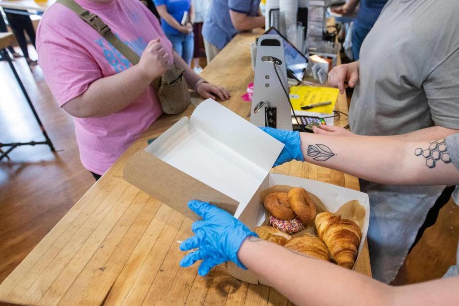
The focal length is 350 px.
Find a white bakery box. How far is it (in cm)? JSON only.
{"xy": [223, 169], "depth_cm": 72.7}
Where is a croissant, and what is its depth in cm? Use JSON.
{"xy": [339, 237], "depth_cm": 64.4}
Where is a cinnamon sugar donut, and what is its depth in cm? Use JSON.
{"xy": [301, 204], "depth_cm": 70.6}
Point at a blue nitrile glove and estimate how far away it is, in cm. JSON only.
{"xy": [213, 238], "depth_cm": 61.4}
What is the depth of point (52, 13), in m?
0.827
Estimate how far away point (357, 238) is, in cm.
64.9
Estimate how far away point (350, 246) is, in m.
0.629
